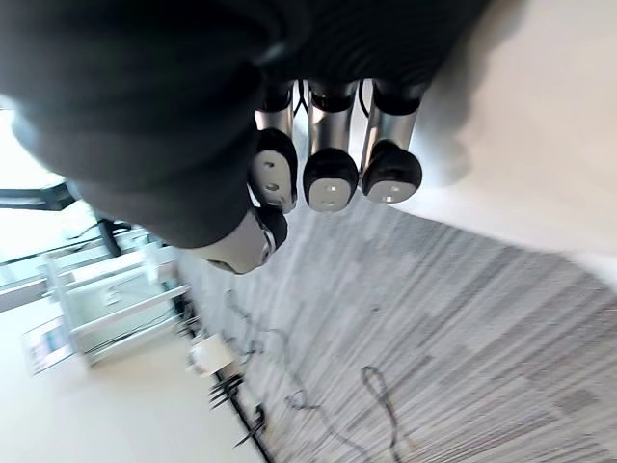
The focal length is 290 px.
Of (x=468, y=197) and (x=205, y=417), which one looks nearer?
(x=468, y=197)

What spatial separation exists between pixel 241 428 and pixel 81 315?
1.308 metres

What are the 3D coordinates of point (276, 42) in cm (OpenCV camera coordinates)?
(-0.5, -4.2, 6.1)

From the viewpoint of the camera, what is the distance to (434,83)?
120mm

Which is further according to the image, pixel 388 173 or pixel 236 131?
pixel 388 173

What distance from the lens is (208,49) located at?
50 millimetres

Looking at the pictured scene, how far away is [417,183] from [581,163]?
5.8 centimetres

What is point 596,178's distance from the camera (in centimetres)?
9.7

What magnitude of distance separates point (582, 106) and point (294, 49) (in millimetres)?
94

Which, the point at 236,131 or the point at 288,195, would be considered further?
the point at 288,195

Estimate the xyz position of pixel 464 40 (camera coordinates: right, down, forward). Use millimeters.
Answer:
(59, -73, 104)

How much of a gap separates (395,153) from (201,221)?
6.4 cm

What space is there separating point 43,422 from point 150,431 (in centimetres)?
60.5

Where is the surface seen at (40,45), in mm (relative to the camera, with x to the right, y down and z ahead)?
(-40, -30, 43)

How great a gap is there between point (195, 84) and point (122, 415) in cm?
223.6

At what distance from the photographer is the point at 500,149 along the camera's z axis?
0.116 metres

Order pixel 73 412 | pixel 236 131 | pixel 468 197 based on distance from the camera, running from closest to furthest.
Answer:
1. pixel 236 131
2. pixel 468 197
3. pixel 73 412

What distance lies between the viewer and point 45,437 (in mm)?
1580

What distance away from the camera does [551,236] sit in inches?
4.85

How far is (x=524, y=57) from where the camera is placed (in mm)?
95

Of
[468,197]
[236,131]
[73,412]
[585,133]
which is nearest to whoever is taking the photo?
[236,131]

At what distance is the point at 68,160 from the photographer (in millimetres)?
58

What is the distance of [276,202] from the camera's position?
0.391 ft
